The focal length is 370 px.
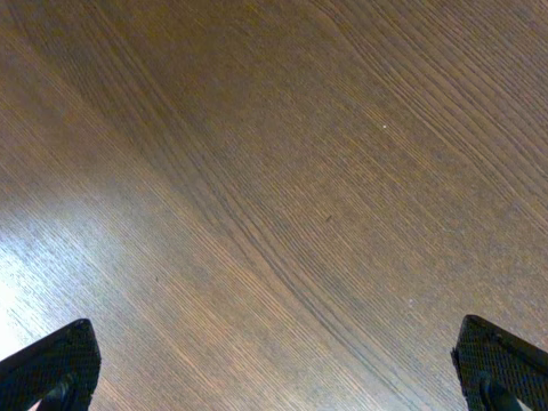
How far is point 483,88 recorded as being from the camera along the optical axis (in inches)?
10.28

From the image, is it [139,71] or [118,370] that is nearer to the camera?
[139,71]

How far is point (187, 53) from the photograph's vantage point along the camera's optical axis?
0.295 meters

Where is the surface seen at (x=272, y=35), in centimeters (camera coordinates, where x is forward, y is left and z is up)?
(28.3, 0.1, 13.0)

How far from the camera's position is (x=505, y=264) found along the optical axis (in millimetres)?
267

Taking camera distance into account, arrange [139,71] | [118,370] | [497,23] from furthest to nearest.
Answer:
[118,370] → [139,71] → [497,23]

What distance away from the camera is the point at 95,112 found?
312 mm

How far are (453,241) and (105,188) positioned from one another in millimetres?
283

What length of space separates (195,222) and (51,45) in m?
0.194

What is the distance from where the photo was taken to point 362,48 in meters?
0.273

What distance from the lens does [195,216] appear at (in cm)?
30.5

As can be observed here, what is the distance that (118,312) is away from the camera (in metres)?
0.324

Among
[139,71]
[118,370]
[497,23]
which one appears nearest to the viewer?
[497,23]

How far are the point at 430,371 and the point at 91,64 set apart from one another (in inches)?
14.51

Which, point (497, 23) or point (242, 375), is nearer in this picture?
point (497, 23)

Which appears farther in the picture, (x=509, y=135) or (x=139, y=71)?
(x=139, y=71)

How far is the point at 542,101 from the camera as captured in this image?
0.255 meters

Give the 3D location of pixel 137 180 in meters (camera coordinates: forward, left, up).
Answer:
(0.311, 0.113, 0.020)

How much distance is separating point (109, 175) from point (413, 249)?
0.835ft

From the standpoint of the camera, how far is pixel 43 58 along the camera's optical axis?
1.039 ft

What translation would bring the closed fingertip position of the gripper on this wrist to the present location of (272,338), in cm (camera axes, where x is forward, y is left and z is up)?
(20.7, 0.2, -7.5)

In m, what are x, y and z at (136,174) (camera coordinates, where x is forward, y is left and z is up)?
(0.311, 0.114, 0.026)

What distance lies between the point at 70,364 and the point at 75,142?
27.9 centimetres

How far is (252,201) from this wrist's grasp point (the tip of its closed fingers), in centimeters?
20.5

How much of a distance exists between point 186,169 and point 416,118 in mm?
182

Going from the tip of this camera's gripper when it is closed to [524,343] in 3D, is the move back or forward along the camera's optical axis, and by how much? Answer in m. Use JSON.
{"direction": "back", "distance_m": 0.019}

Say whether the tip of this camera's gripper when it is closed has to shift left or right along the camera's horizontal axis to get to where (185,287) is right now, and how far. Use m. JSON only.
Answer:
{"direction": "left", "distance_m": 0.075}
